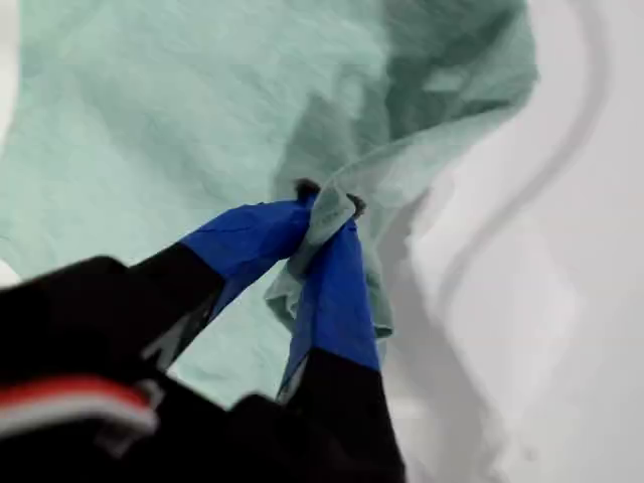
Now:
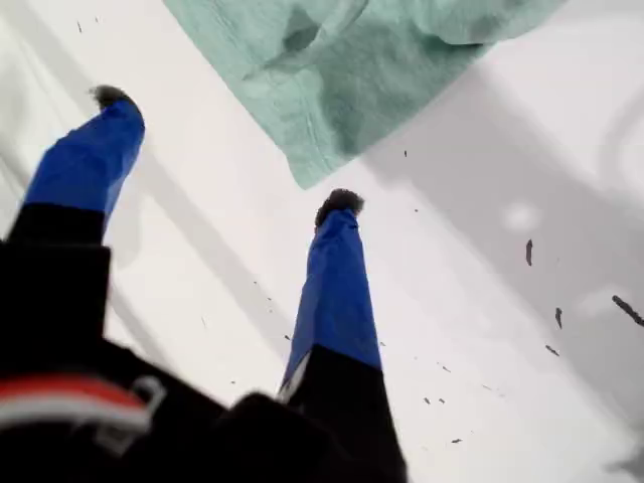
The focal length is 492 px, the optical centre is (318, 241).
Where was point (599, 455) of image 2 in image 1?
out of view
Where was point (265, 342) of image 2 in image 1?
out of view
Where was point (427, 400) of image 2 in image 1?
out of view
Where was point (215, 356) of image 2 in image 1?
out of view
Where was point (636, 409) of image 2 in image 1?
out of view
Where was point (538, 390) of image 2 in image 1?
out of view
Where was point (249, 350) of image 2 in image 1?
out of view
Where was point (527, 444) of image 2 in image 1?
out of view
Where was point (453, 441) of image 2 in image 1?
out of view
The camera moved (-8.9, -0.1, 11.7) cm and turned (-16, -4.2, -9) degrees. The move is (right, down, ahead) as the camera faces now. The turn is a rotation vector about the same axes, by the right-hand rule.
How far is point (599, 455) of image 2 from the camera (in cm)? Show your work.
In image 1: out of view, so can't triangulate
Depth by eye ≈ 22.0 cm
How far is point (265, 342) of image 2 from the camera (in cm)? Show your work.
In image 1: out of view, so can't triangulate
Depth by eye ≈ 32.0 cm
